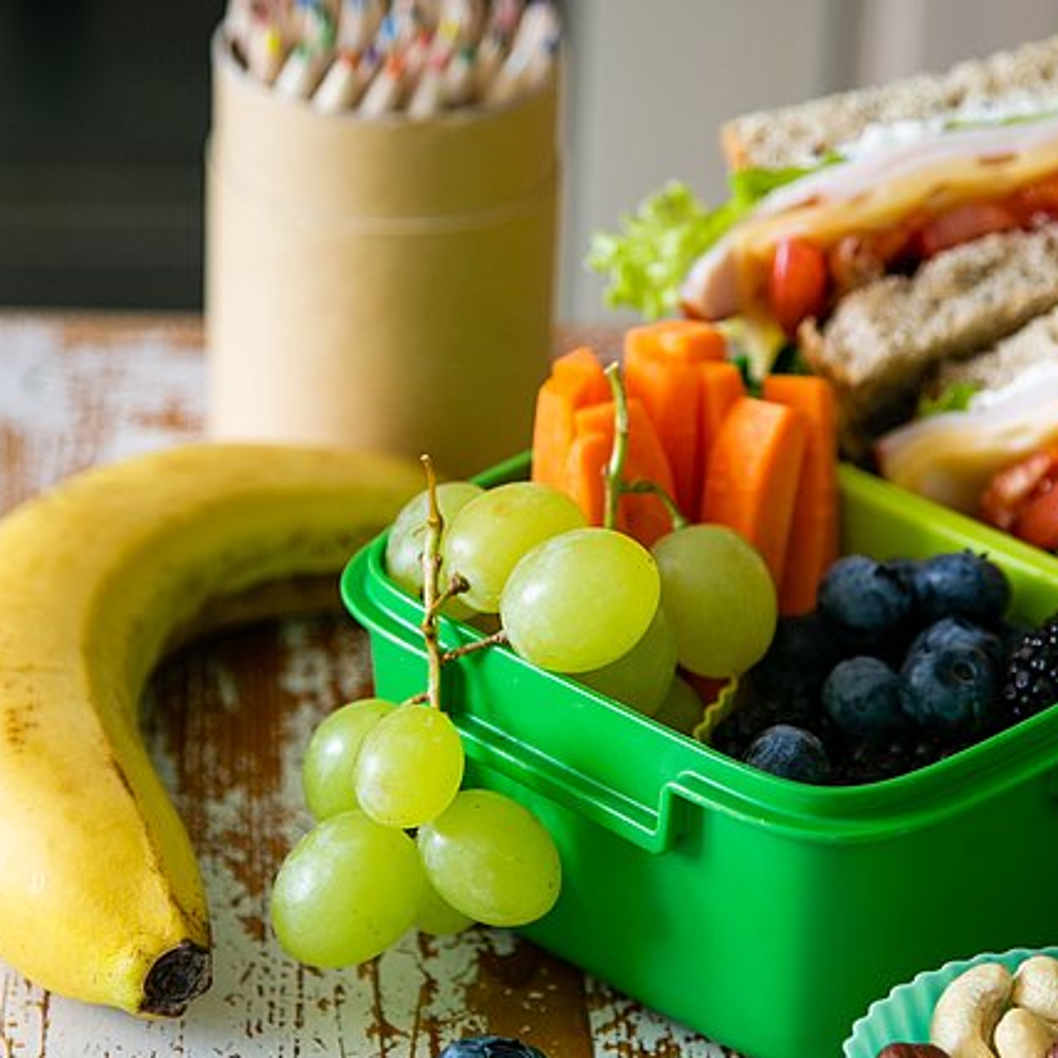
1. Depth estimate for the green lunch box, please. Measure in inches. Roughly is fine.
21 in
2. From the camera's point of view, is the bunch of green grape near <421, 755> more than 11 in away? Write 1 for yes and 0 for no.
1
3. depth from camera for the banana
Measure in inches. Roughly is fine.
23 in
4. How long would a straight line from the bunch of green grape near <421, 755> to the green lunch box near <965, 824> be (inches)? Roughly is fine.
3 in
5. distance camera pixel <619, 787>
Measure in inches. Roughly is fine.
22 in
